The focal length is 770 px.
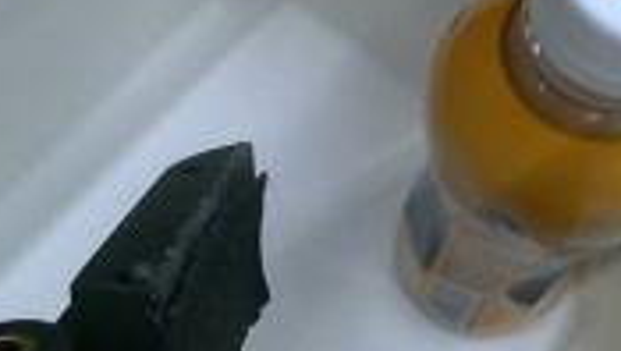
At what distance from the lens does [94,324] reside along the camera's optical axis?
72mm

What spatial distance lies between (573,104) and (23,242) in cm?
20.8

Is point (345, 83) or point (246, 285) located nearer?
point (246, 285)

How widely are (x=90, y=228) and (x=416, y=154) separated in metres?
0.12

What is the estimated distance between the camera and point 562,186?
0.14 meters

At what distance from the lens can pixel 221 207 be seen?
88 millimetres

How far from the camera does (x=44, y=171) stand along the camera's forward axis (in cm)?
28.2

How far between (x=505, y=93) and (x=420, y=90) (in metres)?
0.15

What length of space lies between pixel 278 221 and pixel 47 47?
0.09 metres

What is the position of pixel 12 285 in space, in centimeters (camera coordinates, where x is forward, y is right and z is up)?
(27.2, -9.8, -3.6)

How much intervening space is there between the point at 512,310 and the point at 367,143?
8.6cm

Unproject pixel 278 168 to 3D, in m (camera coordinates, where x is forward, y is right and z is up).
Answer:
(0.281, -0.011, 0.003)

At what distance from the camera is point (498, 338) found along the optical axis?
255 millimetres

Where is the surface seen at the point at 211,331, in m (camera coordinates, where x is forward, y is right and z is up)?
(0.084, -0.010, -0.016)

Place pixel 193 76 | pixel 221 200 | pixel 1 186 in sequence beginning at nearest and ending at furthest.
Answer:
pixel 221 200 → pixel 1 186 → pixel 193 76

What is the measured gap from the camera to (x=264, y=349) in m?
0.26

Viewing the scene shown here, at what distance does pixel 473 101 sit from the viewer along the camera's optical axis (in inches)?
5.63

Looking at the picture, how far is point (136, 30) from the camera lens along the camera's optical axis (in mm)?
281

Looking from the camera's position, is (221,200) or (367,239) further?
(367,239)

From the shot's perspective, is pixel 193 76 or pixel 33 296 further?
pixel 193 76

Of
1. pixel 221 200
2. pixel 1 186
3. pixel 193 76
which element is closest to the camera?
pixel 221 200

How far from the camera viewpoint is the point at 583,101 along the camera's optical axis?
125 mm

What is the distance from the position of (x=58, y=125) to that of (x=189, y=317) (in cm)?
21.8
